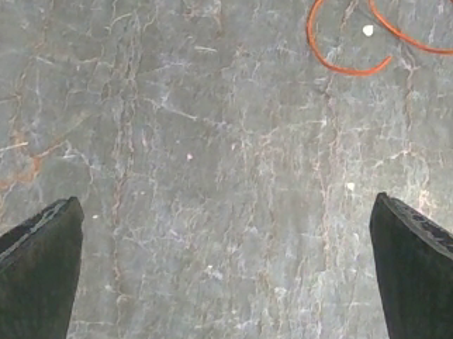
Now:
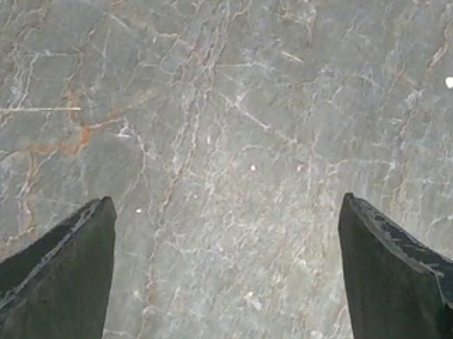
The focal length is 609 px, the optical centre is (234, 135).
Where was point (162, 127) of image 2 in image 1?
[101, 141]
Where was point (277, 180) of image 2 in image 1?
[215, 162]
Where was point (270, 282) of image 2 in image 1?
[226, 252]
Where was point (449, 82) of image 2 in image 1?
[367, 30]
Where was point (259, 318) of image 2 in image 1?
[223, 286]
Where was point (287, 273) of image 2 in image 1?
[241, 242]
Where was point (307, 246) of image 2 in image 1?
[255, 214]
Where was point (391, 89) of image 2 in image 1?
[309, 52]
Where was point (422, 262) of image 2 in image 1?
on the gripper
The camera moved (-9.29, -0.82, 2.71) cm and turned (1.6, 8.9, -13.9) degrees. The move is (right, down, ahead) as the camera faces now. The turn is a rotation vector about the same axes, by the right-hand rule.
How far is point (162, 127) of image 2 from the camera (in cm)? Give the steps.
Match in image 1: (101, 141)
Lens distortion: small
With the camera's turn undone = (101, 141) rotated by (-1.6, -8.9, 13.9) degrees = (-1, 113)
Parallax in x = -1 − 162 = -163 px
Pixels from centre = -1 − 234 = -235 px
Depth = (focal length × move right − pixels from centre × move ahead) ÷ parallax = (609 × (-9.29) − (-235) × 2.71) ÷ (-163) = (-5657.61 − (-636.85)) ÷ (-163) = -5020.76 ÷ (-163) = 30.8 cm
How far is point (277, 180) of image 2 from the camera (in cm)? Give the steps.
Match in image 1: (215, 162)
Lens distortion: small
With the camera's turn undone = (215, 162) rotated by (-1.6, -8.9, 13.9) degrees = (112, 163)
Parallax in x = 112 − 277 = -165 px
Pixels from centre = 112 − 234 = -122 px
Depth = (focal length × move right − pixels from centre × move ahead) ÷ parallax = (609 × (-9.29) − (-122) × 2.71) ÷ (-165) = (-5657.61 − (-330.62)) ÷ (-165) = -5326.99 ÷ (-165) = 32.3 cm
